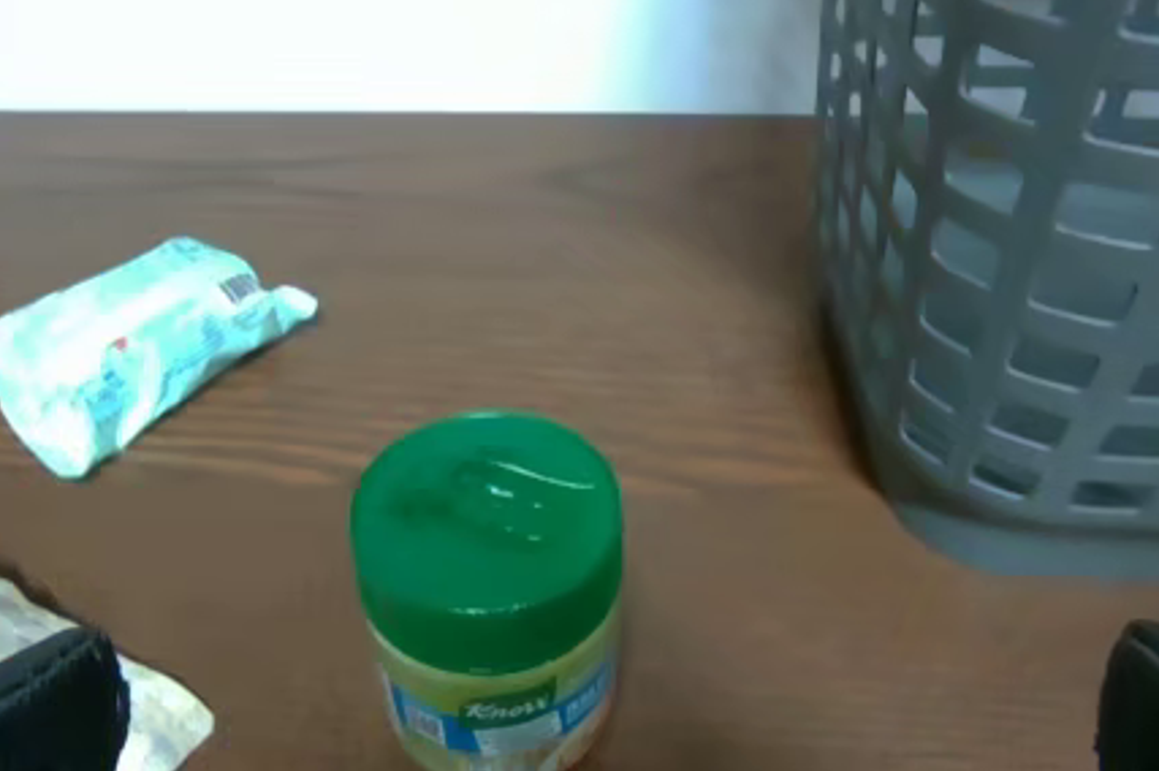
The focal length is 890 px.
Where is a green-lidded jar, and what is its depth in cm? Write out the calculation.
Pixel: (484, 522)
Endpoints: (365, 601), (617, 601)
Size in the image = 617 - 365 = 252 px
Physical size ≈ 5.9 cm
Distance from the camera = focal length * physical size / size in the image = 890 * 5.9 / 252 = 20.8 cm
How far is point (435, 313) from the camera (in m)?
0.425
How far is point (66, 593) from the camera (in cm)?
29.7
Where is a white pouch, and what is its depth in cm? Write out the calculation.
Pixel: (96, 356)
Endpoints: (4, 414), (231, 256)
Size in the image = sqrt((231 - 4)^2 + (414 - 256)^2) = 277 px
Physical size ≈ 10.9 cm
Distance from the camera = focal length * physical size / size in the image = 890 * 10.9 / 277 = 35.0 cm
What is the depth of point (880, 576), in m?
0.297
